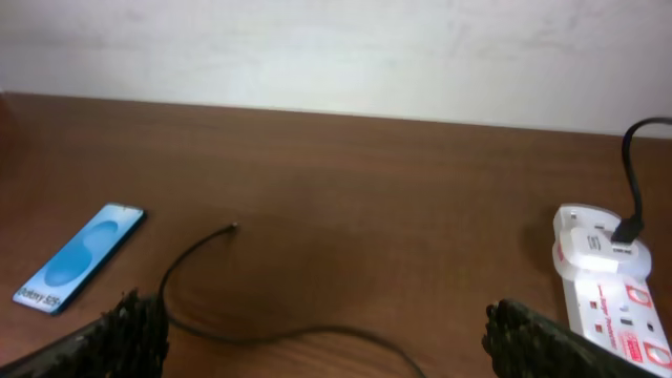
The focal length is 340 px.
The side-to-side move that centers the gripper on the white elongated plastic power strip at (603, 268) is twenty-four centimetres right.
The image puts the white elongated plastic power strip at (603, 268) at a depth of thirty centimetres.
